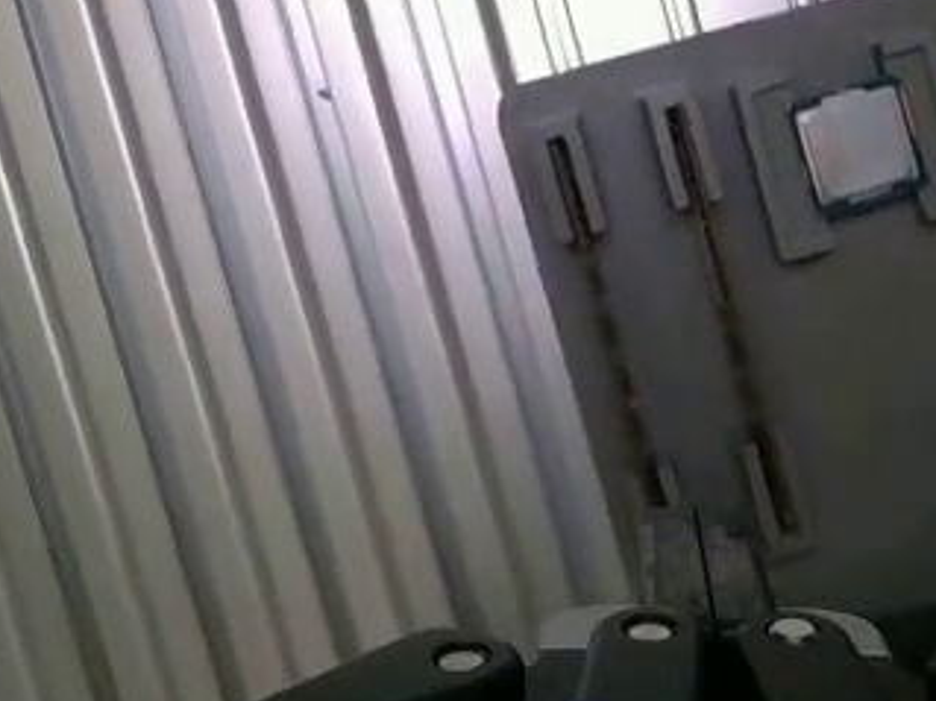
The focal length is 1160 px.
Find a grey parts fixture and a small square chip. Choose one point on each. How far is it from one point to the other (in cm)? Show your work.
Grey parts fixture: at (905, 347), depth ≈ 36.9 cm
Small square chip: at (852, 145), depth ≈ 35.4 cm
Gap across the image ≈ 6.7 cm
Depth gap = 36.9 − 35.4 = 1.5 cm
Distance = √(gap across the image² + depth gap²) = √(6.7² + 1.5²) = 6.9 cm
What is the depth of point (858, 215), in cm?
36.6
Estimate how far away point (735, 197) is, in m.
0.363
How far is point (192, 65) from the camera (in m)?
0.367
